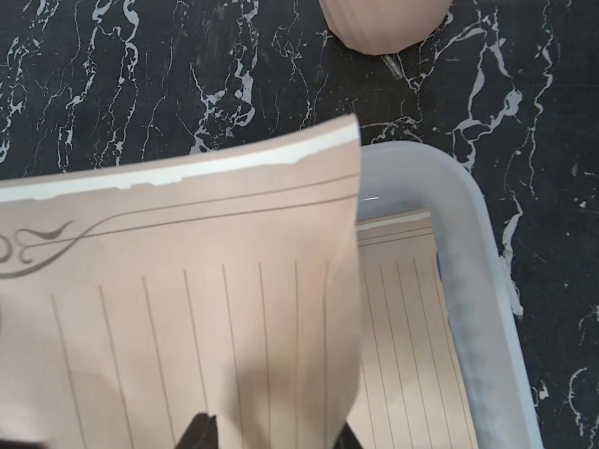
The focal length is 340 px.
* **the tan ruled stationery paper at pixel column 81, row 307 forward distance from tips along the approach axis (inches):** 0.9
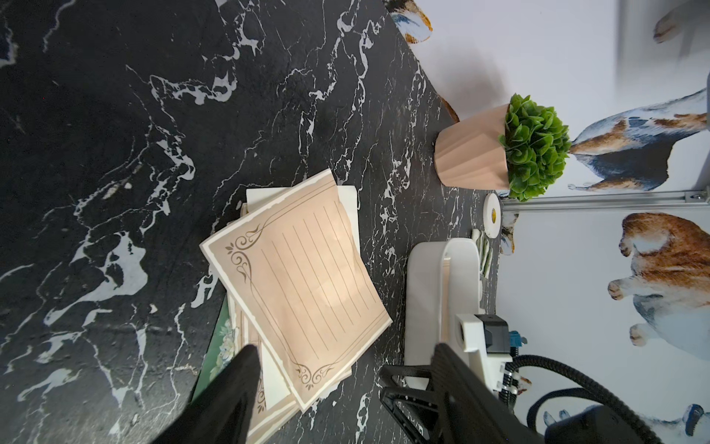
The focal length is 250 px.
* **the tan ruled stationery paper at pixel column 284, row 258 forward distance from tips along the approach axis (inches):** 4.7
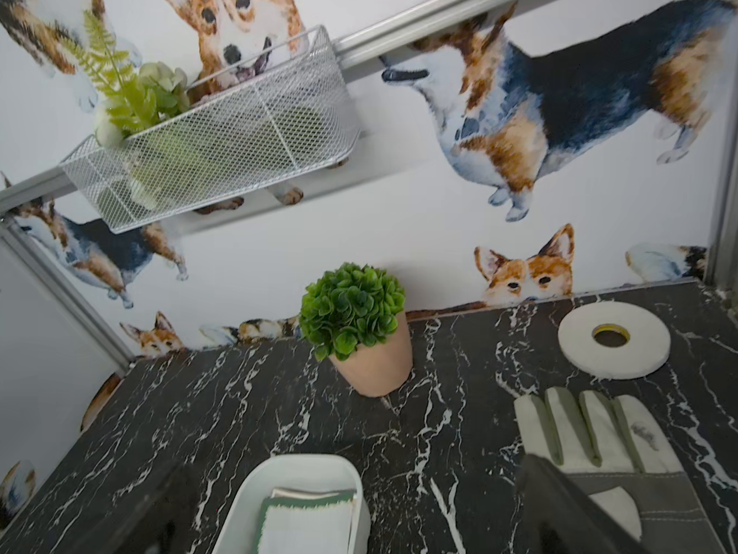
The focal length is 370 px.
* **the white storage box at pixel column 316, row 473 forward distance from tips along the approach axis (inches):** 9.4
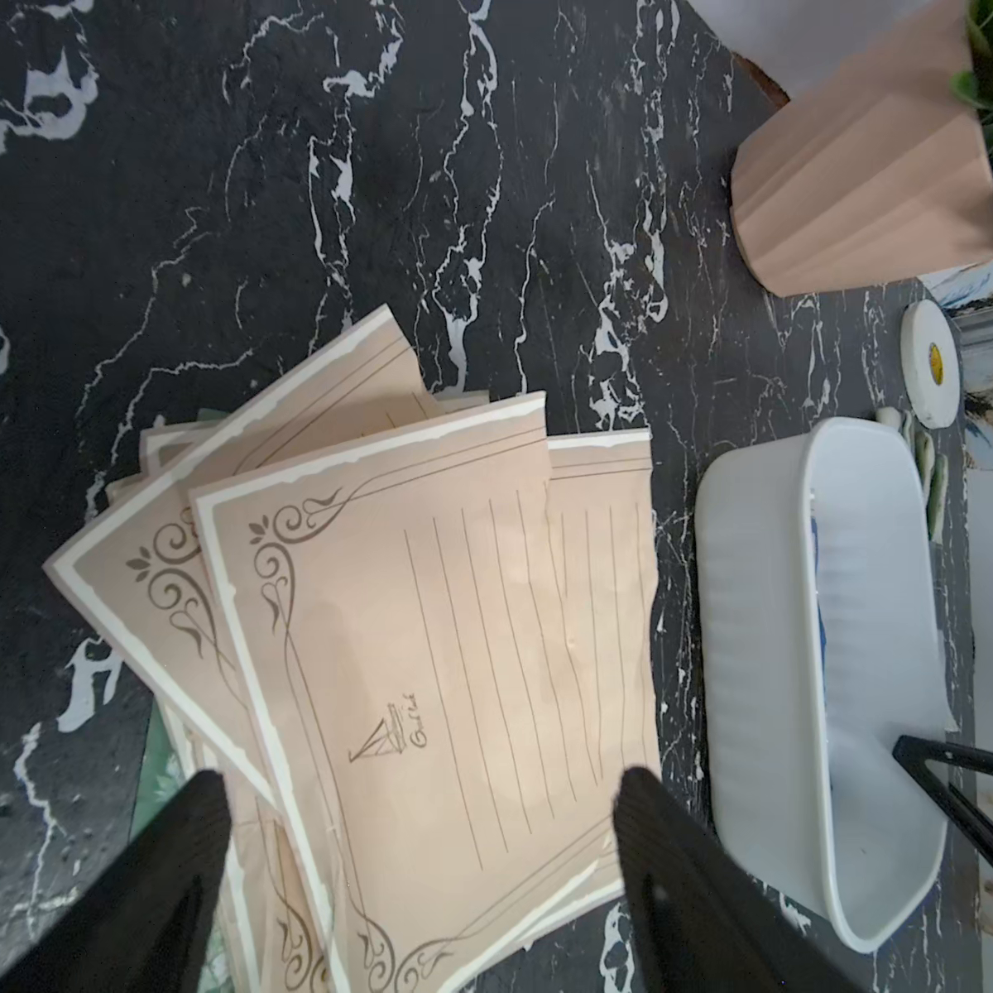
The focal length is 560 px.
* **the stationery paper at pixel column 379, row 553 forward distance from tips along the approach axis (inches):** 3.4
